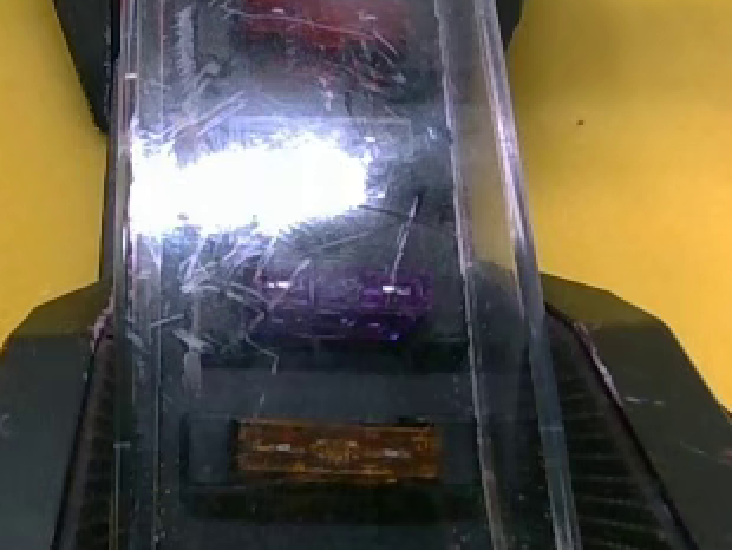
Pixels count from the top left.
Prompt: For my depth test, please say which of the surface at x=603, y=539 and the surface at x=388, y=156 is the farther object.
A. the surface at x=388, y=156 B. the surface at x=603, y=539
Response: A

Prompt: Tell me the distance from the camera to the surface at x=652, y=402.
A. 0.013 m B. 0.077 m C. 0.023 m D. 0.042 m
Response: B

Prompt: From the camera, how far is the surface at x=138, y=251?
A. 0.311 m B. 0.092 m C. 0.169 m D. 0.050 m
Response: B

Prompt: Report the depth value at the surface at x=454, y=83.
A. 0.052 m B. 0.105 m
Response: B

